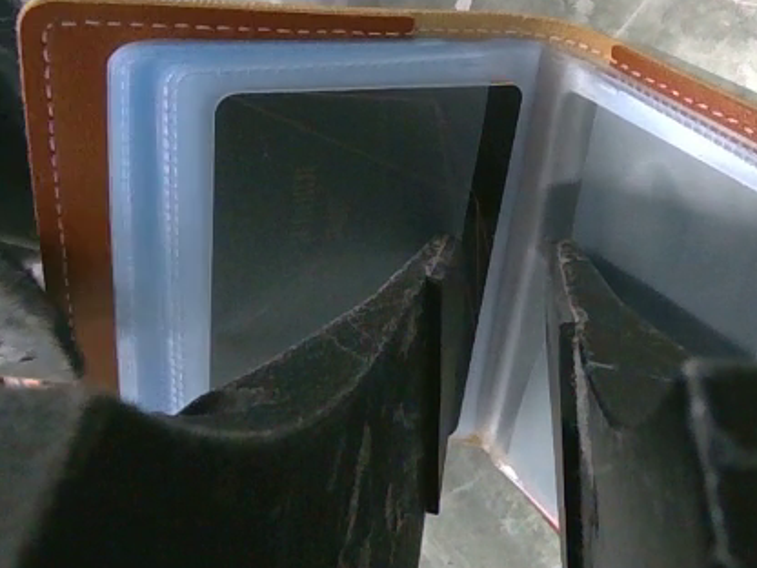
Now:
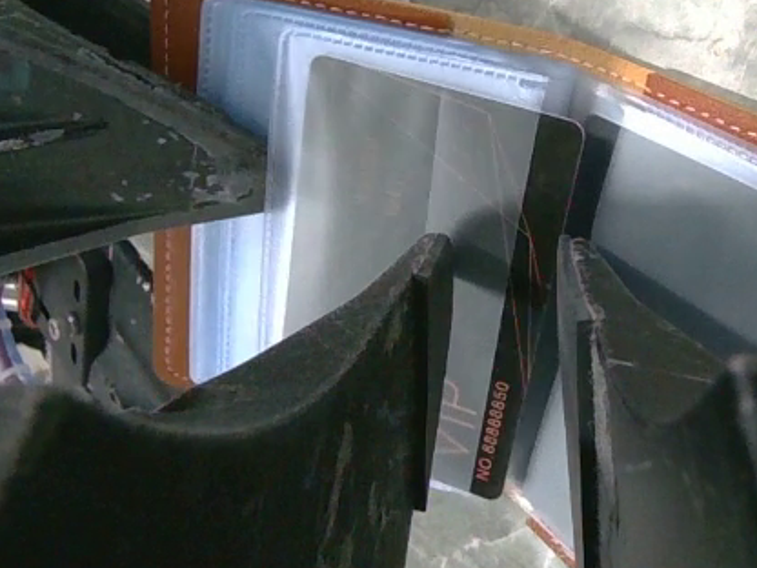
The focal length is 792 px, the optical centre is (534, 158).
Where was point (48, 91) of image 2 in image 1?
moved
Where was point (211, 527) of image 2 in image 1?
on the gripper
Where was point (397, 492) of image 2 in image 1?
on the gripper
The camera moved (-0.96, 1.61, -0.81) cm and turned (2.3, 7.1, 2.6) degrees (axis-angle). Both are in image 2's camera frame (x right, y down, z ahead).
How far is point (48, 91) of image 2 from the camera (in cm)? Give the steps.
In image 1: it moved, so can't triangulate
Estimated depth ≈ 13.9 cm
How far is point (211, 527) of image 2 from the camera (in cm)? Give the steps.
In image 1: it moves with the camera, so can't triangulate
Estimated depth ≈ 5.0 cm
